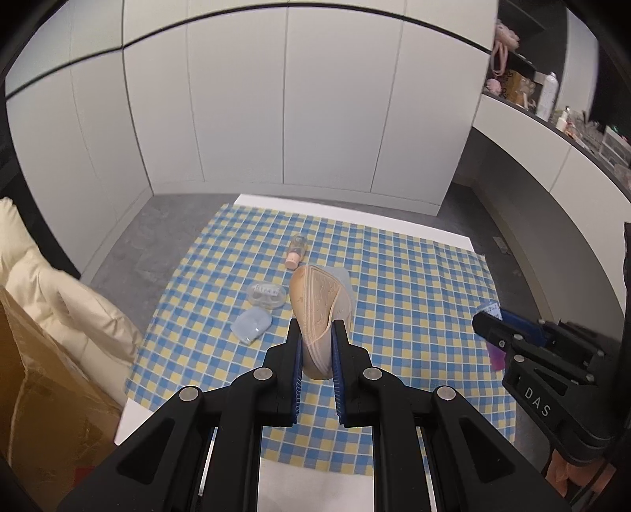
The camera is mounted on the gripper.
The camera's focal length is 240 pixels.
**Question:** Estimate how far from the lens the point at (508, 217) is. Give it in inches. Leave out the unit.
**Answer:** 48.5

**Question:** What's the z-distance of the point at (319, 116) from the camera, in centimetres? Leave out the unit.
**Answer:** 94.8

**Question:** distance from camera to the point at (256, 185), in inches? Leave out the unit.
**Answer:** 49.6

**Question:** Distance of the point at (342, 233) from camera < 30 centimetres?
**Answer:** no

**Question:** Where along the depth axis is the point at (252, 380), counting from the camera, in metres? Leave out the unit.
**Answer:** 0.071

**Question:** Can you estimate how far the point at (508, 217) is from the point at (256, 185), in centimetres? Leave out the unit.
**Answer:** 164.2

